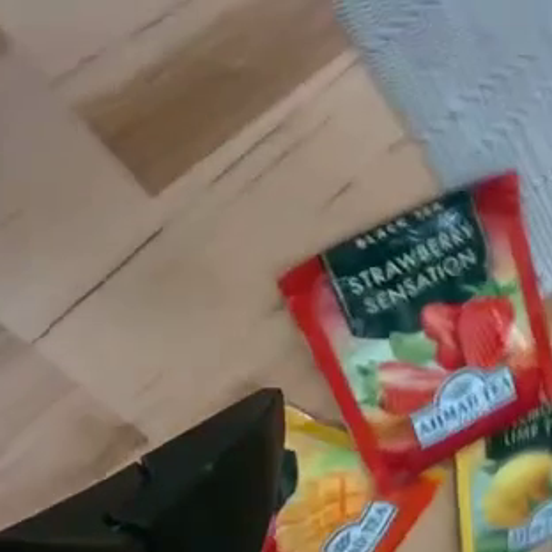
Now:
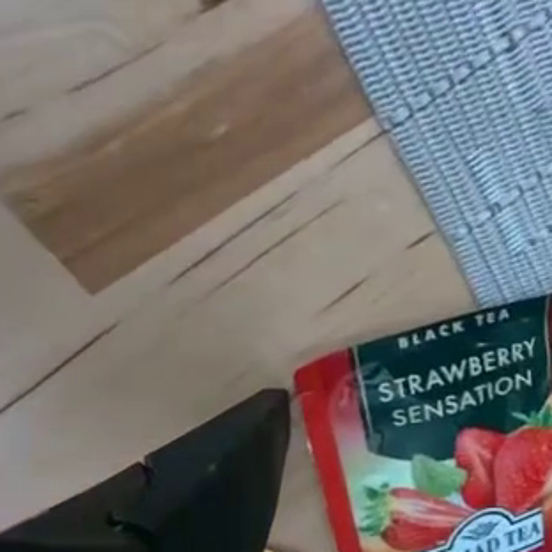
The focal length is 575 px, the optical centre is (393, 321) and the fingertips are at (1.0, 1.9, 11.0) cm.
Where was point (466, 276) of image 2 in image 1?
[434, 174]
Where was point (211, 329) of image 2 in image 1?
[237, 229]
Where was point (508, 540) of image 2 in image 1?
[484, 394]
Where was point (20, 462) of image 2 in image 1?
[102, 342]
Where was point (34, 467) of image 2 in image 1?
[112, 347]
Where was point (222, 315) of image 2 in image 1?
[245, 216]
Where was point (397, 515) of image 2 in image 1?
[387, 386]
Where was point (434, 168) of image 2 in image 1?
[401, 86]
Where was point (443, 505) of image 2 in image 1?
[422, 371]
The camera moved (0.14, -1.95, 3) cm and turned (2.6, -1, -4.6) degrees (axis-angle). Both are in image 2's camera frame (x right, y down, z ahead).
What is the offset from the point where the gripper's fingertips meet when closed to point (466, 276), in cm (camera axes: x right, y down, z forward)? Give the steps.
In image 1: (434, 174)
Lens distortion: small
Without the rotation = (434, 174) rotated by (-2.6, 1, 4.6) degrees = (454, 205)
Disparity in y = 205 - 276 = -71 px
Pixels from centre = 205 - 321 = -116 px
Depth = (focal length * move down - pixels from centre * move ahead) / disparity = (575 * (-1.95) - (-116) * 3) / (-71) = (-1121.25 - (-348)) / (-71) = -773.25 / (-71) = 10.9 cm
Right of the camera = (x - centre x) * depth / focal length = (466 - 393) * 10.9 / 575 = 1.4 cm
Down from the camera = (y - centre y) * depth / focal length = (276 - 321) * 10.9 / 575 = -0.9 cm
Offset = (right, down, depth) - fingertips = (1.4, -0.9, 10.9) - (1.0, 1.9, 11.0) = (0.4, -2.8, -0.1) cm
Between the fingers? no
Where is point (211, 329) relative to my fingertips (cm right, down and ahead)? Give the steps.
In image 1: (237, 229)
Lens distortion: small
Without the rotation = (237, 229) rotated by (-2.6, 1, 4.6) degrees = (255, 244)
Disparity in y = 244 - 329 = -85 px
Pixels from centre = 244 - 321 = -77 px
Depth = (focal length * move down - pixels from centre * move ahead) / disparity = (575 * (-1.95) - (-77) * 3) / (-85) = (-1121.25 - (-231)) / (-85) = -890.25 / (-85) = 10.5 cm
Right of the camera = (x - centre x) * depth / focal length = (211 - 393) * 10.5 / 575 = -3.3 cm
Down from the camera = (y - centre y) * depth / focal length = (329 - 321) * 10.5 / 575 = 0.1 cm
Offset = (right, down, depth) - fingertips = (-3.3, 0.1, 10.5) - (1.0, 1.9, 11.0) = (-4.3, -1.8, -0.5) cm
Between the fingers? no
